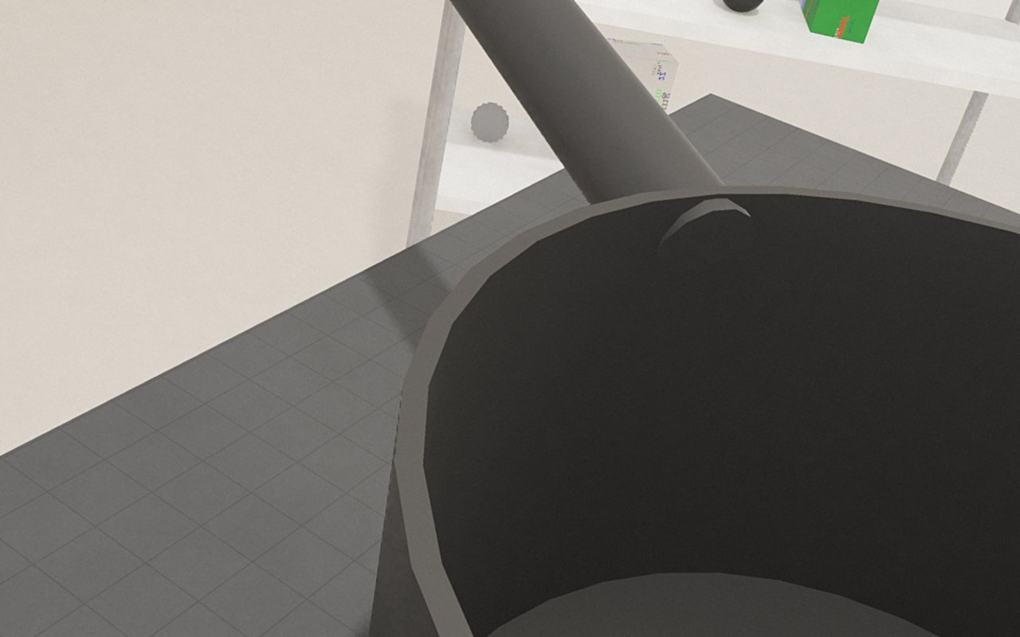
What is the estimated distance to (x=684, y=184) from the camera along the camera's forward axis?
0.642 ft

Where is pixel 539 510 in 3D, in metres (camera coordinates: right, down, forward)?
(0.005, 0.036, 0.211)

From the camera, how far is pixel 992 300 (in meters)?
0.21

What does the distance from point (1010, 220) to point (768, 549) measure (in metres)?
0.28

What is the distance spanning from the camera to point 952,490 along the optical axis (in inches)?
9.06

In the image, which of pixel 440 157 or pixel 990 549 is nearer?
pixel 990 549

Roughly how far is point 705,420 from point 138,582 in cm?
11.6

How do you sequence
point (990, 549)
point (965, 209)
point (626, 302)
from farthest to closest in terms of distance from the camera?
point (965, 209), point (990, 549), point (626, 302)

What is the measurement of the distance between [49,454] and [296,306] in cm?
8.5

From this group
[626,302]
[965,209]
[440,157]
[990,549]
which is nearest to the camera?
[626,302]

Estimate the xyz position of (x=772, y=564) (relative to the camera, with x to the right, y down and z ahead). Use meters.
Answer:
(0.057, 0.054, 0.248)

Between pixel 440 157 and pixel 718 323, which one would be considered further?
pixel 440 157

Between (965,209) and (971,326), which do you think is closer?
(971,326)

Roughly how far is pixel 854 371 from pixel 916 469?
0.03m

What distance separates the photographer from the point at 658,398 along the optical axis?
21.5 centimetres

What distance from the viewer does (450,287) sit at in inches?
13.27

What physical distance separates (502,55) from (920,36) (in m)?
1.22

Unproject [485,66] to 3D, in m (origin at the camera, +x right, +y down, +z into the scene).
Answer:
(-0.068, -0.703, 3.157)

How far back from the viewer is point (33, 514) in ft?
0.76

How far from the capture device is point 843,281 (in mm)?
212

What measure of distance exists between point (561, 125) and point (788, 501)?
0.304 feet

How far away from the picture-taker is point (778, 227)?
203 mm

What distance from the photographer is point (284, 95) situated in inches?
107.36
